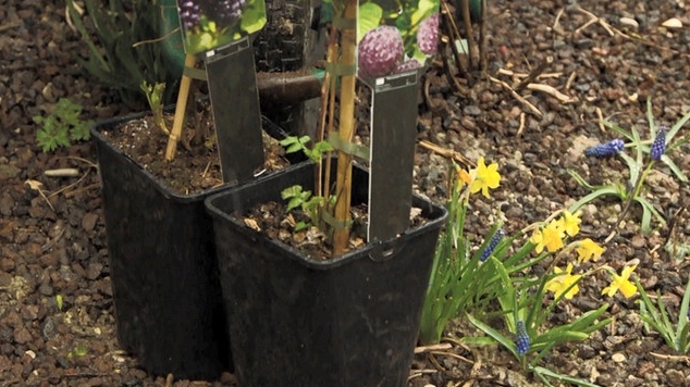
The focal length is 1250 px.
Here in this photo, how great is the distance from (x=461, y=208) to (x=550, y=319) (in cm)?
31

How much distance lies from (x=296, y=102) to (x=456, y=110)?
0.76m

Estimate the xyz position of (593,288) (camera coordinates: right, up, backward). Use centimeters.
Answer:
(54, -21, -271)

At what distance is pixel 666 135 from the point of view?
3105mm

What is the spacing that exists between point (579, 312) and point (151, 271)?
36.7 inches

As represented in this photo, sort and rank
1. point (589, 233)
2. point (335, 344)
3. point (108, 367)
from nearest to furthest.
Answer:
1. point (335, 344)
2. point (108, 367)
3. point (589, 233)

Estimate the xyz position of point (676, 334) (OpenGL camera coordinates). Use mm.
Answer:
(686, -292, -2572)

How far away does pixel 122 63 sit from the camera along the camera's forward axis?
2.96 metres

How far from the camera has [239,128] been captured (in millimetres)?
2135

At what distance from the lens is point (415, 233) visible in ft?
6.63

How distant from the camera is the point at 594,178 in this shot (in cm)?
302

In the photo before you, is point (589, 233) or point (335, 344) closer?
point (335, 344)

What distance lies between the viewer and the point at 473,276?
2.46 m

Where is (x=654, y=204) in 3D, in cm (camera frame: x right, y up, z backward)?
(74, -3, -297)

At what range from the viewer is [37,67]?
3.10 m

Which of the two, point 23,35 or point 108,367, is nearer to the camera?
point 108,367

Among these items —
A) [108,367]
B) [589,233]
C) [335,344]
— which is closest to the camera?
[335,344]

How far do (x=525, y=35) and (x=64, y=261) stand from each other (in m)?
1.49

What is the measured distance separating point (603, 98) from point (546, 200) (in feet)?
1.58

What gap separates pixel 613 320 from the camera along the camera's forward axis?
8.60 feet

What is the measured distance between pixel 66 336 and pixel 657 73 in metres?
1.80

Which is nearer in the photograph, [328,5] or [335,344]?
[335,344]

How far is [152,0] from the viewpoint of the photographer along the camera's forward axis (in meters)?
2.95
